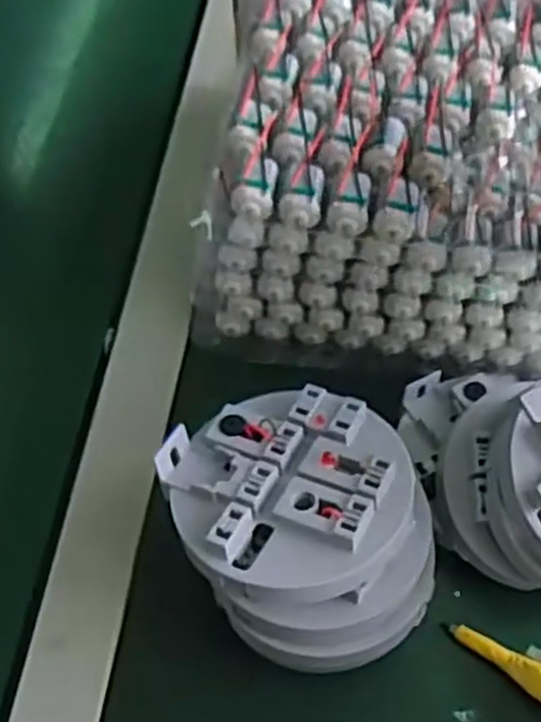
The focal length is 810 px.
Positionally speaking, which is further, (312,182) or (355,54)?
(355,54)

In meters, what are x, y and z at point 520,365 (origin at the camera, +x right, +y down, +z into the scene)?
(0.143, 0.003, 0.453)

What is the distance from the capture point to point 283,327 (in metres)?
0.470

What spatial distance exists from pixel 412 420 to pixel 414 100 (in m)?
0.160

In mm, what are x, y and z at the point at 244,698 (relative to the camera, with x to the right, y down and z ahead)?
(-15, 186, 426)

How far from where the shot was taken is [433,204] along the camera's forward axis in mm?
406

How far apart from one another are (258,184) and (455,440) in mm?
152

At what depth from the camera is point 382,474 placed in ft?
1.097

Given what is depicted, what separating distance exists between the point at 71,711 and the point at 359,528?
16.0 centimetres

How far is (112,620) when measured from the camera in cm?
38.2

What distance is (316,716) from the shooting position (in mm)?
414

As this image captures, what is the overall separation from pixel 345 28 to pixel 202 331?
0.573ft

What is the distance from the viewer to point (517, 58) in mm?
442

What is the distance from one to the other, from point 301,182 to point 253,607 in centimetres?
19.5

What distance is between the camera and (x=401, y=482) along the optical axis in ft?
1.112

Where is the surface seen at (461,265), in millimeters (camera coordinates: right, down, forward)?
(95, -46, 400)

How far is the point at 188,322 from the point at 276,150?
0.116 meters

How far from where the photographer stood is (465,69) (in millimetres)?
441

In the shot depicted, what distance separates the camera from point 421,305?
42.8cm
